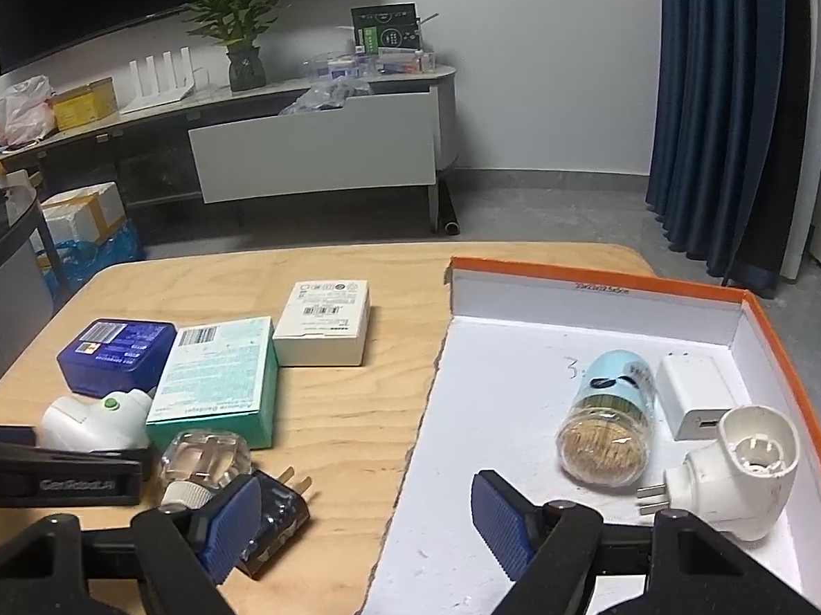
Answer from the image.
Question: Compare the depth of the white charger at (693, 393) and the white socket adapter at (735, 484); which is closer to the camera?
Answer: The white socket adapter.

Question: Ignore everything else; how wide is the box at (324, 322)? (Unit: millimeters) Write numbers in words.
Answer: Sixty-three millimetres.

